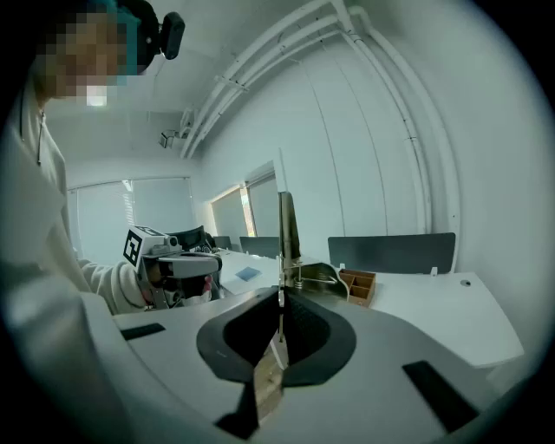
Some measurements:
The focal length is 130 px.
### From the camera, how far is point (384, 209), in cm? Number only.
73

### So how much further back is point (198, 149) than point (281, 152), then, in cm? Number only.
126

### What's the depth to point (329, 120), in cm? Number only.
83

